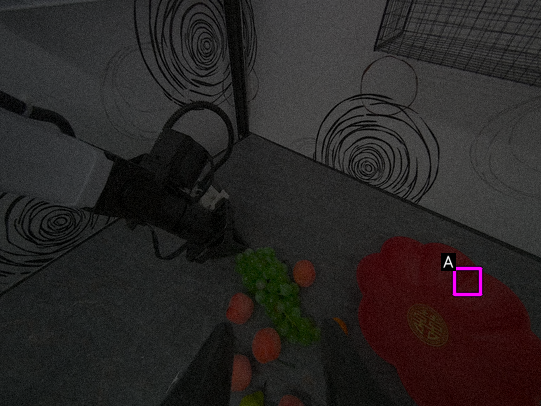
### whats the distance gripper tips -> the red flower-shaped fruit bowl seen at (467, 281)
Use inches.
17.6

